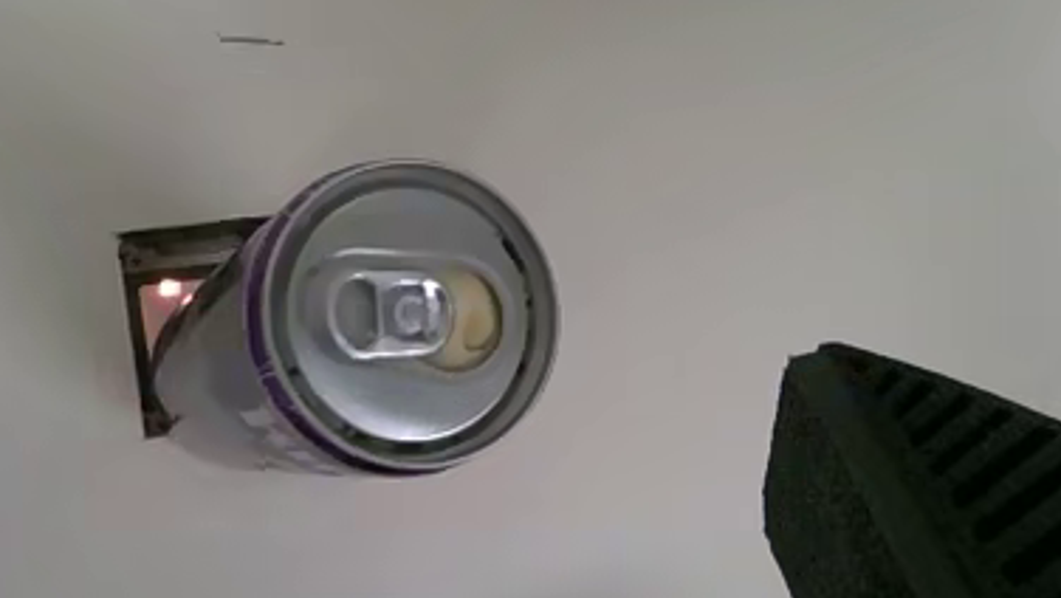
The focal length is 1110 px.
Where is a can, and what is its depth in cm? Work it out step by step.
Location: (373, 334)
Endpoints: (355, 167), (355, 472)
Size in the image = 472 - 167 = 305 px
Real size ~ 5.3 cm
Distance = focal length * real size / size in the image = 1110 * 5.3 / 305 = 19.3 cm
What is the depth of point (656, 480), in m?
0.386
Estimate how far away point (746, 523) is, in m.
0.398
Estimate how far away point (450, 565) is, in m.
0.353
